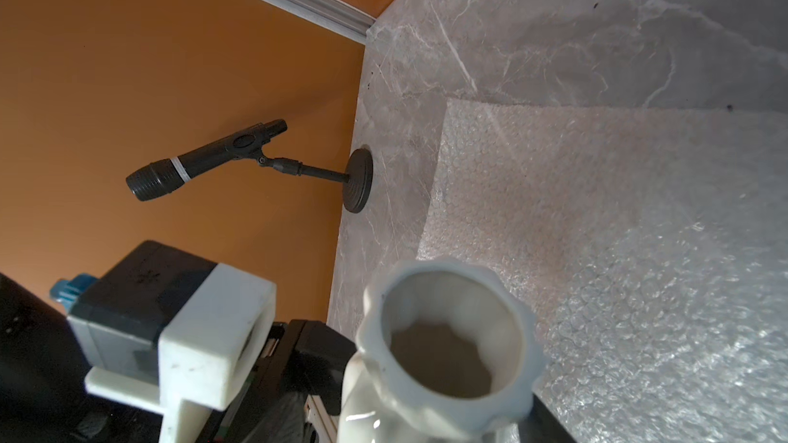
To line the gripper up with the bubble wrap near (x=680, y=234), it needs to move 6 inches right.
Along where the gripper points, the separation between its tips and the bubble wrap near (x=680, y=234) is 4 inches.
